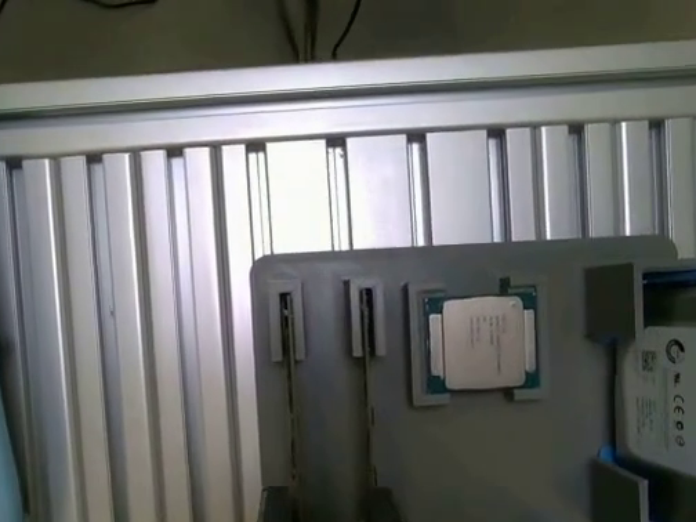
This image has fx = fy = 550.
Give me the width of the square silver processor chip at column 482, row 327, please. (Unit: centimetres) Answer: 4.4 centimetres, roughly.
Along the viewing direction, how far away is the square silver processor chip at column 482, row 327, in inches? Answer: Approximately 9.8 inches.
